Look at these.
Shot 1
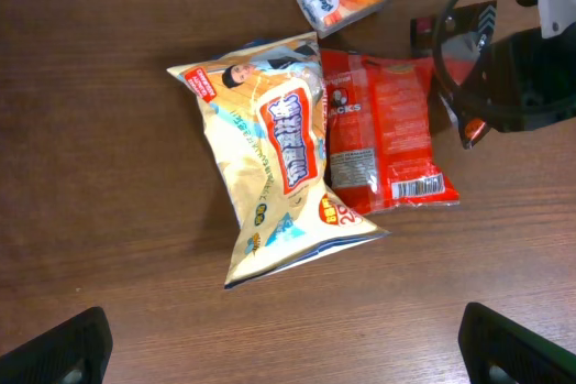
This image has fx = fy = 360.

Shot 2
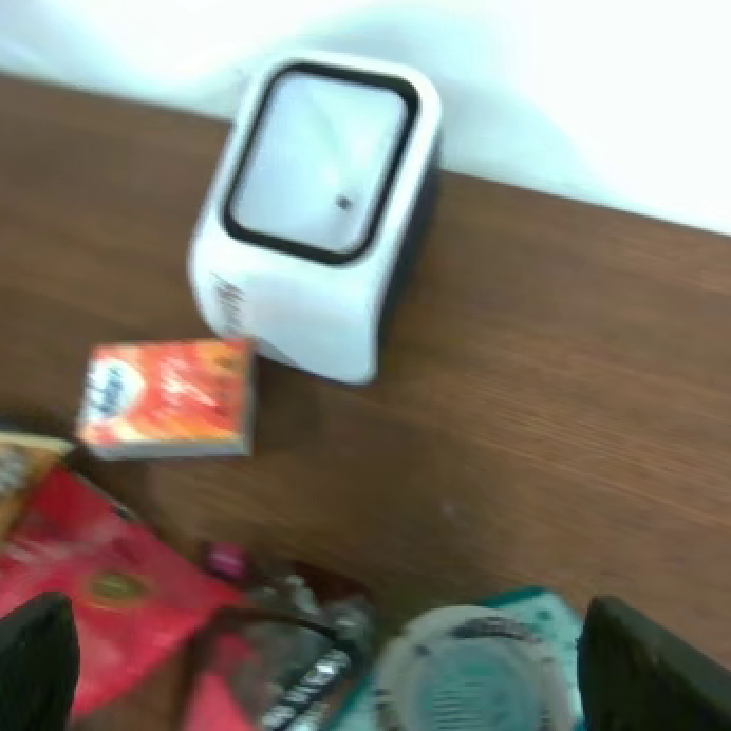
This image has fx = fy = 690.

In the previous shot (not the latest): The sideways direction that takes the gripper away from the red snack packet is left.
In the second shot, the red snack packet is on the left.
